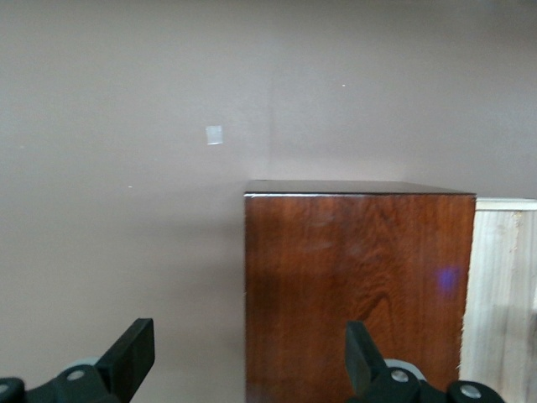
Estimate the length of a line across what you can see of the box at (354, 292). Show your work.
True span ≈ 25.1 cm
Endpoints: (245, 292), (466, 292)
Apparent span = 466 - 245 = 221 px
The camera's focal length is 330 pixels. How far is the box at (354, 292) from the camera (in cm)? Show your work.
Distance = focal length · true span / apparent span = 330 · 25.1 / 221 = 37.5 cm
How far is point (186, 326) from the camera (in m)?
0.578
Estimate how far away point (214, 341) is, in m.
0.584
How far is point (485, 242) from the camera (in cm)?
45.8
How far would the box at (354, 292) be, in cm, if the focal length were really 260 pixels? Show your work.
Distance = focal length · true span / apparent span = 260 · 25.1 / 221 = 29.5 cm
